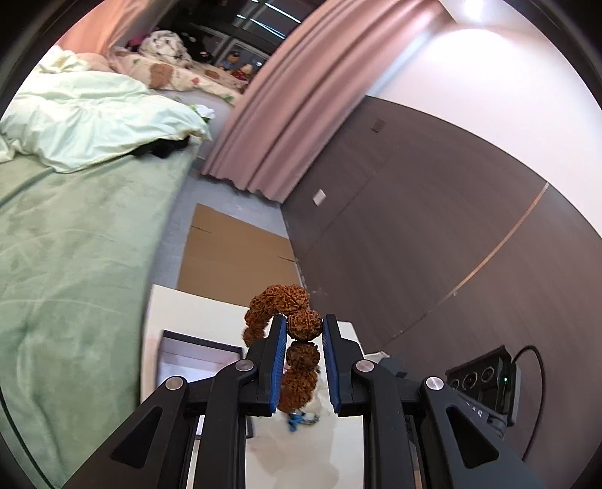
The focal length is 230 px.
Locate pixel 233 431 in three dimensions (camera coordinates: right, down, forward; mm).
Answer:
(-19, 46, 49)

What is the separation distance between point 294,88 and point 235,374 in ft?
5.38

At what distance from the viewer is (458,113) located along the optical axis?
2.572 ft

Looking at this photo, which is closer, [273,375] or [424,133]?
[273,375]

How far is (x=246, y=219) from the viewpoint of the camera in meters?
1.50

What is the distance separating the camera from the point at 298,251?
1505 millimetres

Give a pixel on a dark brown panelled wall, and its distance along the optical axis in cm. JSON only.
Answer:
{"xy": [432, 226], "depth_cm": 80.8}

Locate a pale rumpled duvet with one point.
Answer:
(94, 117)

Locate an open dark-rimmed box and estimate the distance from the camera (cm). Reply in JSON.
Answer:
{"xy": [196, 350], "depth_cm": 25.3}

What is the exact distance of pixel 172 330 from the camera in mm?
282

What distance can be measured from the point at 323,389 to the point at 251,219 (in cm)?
133.5

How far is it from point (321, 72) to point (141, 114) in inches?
47.37

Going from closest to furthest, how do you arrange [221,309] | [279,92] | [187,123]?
[221,309]
[187,123]
[279,92]

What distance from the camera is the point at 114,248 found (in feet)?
0.96

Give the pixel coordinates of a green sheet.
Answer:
(75, 245)

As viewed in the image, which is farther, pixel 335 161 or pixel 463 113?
pixel 335 161

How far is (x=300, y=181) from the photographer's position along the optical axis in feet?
5.84

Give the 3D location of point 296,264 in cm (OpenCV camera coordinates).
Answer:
(-3.9, 1.5, 148.1)

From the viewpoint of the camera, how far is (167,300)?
0.31m

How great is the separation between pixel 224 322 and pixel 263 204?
5.150 feet

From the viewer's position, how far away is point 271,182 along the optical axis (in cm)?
170.3
